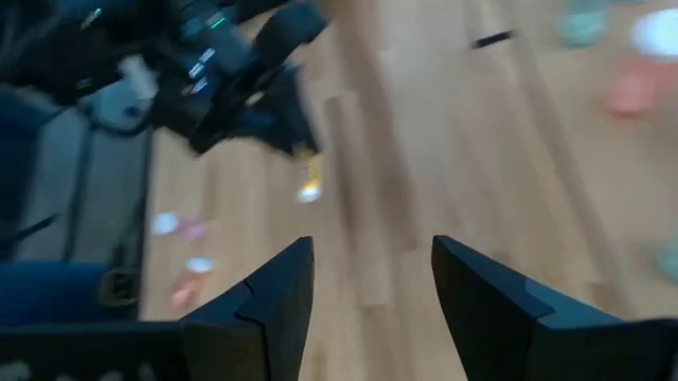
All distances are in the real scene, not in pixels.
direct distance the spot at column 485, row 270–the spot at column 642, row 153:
357 millimeters
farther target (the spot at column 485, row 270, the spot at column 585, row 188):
The spot at column 585, row 188
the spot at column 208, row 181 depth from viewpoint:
506 millimeters
